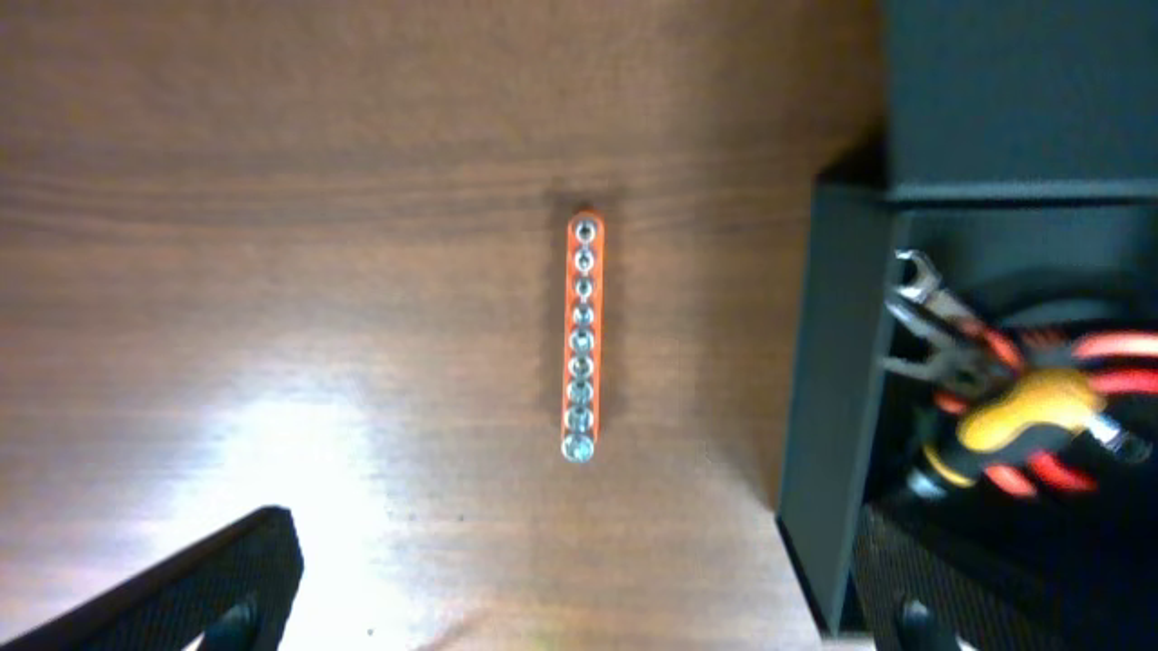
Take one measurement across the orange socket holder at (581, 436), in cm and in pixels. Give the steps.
True span: about 12.2 cm
Edges: (580, 462), (586, 210)
Span in pixels = sqrt((586 - 580)^2 + (462 - 210)^2) = 252 px
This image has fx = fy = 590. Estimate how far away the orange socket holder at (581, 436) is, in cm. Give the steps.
Depth = focal length * true span / span in pixels = 590 * 12.2 / 252 = 28.6 cm
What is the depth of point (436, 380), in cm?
30.6
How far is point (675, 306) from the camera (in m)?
0.28
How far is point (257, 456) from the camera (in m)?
0.33
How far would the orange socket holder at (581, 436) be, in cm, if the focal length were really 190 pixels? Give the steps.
Depth = focal length * true span / span in pixels = 190 * 12.2 / 252 = 9.2 cm
